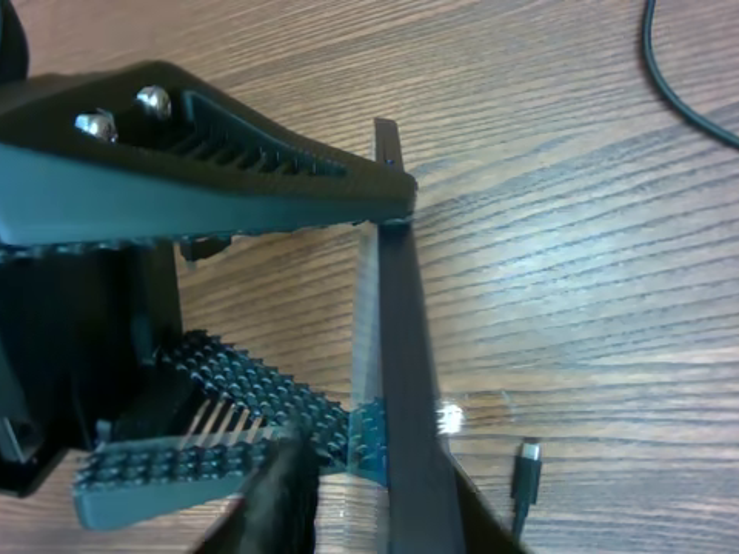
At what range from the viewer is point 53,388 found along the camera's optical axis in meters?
0.119

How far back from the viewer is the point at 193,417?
0.160 metres

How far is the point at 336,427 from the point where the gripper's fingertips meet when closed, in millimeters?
59

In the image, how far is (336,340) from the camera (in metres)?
0.283

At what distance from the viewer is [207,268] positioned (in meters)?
0.315

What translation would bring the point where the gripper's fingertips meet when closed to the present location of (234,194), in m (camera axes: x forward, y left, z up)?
(-0.004, 0.025, 0.050)

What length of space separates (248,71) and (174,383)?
24.4cm

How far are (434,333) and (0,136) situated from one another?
217mm

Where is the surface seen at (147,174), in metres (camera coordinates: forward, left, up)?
(0.086, 0.039, 0.018)

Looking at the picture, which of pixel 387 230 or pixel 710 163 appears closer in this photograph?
pixel 387 230

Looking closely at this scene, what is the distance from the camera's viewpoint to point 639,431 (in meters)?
0.233

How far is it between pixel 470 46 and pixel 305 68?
0.104 meters

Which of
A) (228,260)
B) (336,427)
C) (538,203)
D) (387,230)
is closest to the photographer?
(387,230)

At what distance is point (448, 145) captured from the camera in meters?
0.284

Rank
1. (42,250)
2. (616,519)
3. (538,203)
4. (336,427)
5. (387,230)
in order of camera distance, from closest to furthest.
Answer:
1. (42,250)
2. (387,230)
3. (336,427)
4. (616,519)
5. (538,203)

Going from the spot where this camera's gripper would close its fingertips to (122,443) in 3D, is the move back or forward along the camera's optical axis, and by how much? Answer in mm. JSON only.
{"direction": "forward", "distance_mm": 46}

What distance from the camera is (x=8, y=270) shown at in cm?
9.9

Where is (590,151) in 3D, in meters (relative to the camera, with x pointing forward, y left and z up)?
(0.261, -0.116, 0.066)

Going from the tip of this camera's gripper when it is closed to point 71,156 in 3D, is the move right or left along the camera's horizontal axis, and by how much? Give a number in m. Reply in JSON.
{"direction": "left", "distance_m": 0.050}

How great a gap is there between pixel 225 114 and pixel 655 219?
219 mm

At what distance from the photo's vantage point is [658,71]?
0.254 metres

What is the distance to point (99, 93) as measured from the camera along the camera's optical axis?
0.317 feet

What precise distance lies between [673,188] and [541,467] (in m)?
0.152

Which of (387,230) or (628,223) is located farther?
(628,223)

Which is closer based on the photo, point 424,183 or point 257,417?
point 257,417

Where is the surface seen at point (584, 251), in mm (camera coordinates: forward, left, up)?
(253, -109, 13)

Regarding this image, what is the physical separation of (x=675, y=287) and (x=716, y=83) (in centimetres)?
10.7
